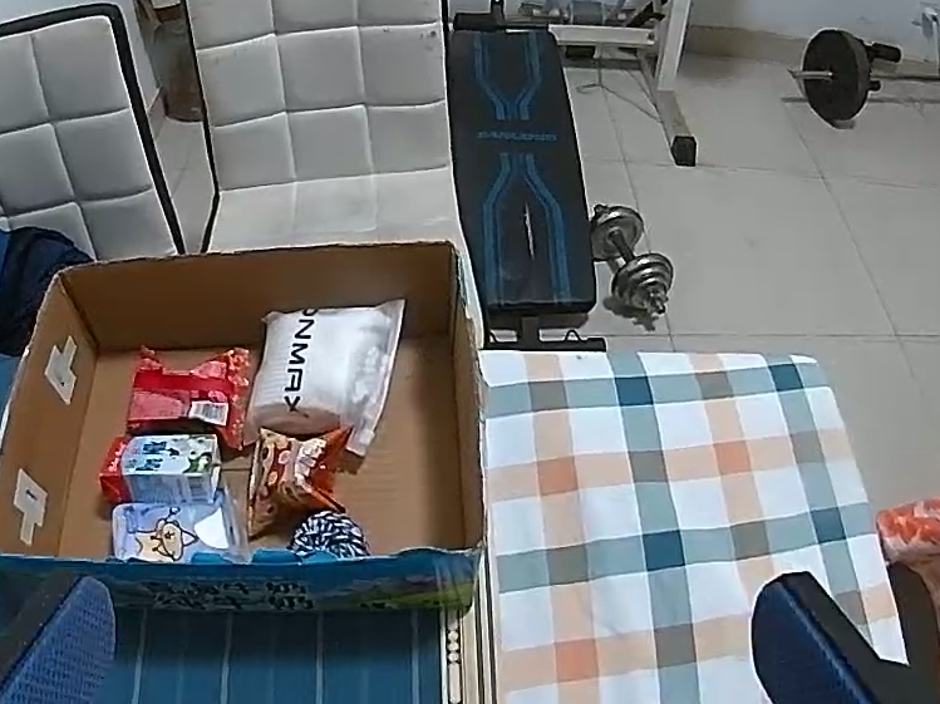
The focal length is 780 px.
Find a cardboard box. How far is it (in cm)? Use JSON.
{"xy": [418, 487], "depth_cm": 58.6}
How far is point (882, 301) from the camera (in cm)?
167.0
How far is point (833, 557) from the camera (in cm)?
53.5
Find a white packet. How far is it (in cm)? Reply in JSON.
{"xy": [326, 362], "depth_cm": 58.5}
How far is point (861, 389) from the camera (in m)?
1.52
